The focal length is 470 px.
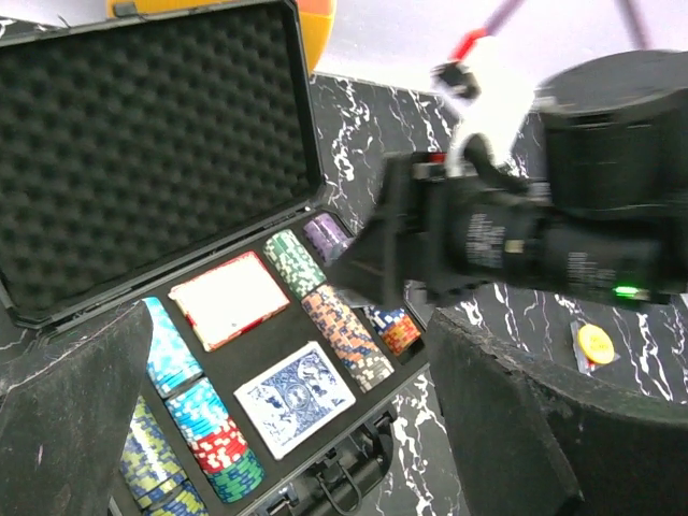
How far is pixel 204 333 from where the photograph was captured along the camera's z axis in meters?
0.393

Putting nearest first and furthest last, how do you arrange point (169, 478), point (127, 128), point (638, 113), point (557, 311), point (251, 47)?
point (638, 113) < point (169, 478) < point (127, 128) < point (251, 47) < point (557, 311)

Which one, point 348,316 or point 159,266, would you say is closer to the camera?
point 159,266

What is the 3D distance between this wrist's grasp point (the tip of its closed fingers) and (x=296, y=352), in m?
0.281

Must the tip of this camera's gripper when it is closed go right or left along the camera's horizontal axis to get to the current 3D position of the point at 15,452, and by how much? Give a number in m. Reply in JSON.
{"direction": "left", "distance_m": 0.036}

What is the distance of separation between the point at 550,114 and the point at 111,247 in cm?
35.2

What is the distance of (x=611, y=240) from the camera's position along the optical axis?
0.761 ft

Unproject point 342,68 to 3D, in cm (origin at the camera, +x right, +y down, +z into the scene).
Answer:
(-0.4, -29.6, 73.0)

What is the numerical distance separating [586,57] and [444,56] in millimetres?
249

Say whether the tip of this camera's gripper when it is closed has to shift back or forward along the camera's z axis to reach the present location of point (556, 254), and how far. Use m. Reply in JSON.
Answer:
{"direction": "forward", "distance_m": 0.100}

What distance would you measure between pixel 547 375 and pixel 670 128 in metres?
0.149

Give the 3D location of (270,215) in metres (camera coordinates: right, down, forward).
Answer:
(-0.078, -0.045, 0.486)

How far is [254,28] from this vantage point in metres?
0.434

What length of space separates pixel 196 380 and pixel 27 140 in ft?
0.761

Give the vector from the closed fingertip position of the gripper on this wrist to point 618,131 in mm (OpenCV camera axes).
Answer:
(127, -69, 48)

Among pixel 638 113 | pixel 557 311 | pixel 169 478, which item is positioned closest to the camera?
pixel 638 113

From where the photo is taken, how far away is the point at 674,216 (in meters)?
0.211

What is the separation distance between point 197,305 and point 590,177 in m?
0.314

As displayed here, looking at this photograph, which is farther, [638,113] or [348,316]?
[348,316]

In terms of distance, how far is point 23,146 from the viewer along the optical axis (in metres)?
0.330

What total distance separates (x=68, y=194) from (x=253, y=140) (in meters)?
0.185

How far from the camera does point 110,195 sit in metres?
0.385

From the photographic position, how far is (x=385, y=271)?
0.297 m

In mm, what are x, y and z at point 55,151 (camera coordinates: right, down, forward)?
(-230, -86, 347)

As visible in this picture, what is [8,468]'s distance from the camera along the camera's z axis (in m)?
0.070

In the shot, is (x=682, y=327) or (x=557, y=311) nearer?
(x=557, y=311)

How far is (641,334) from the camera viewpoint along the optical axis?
2.273 feet
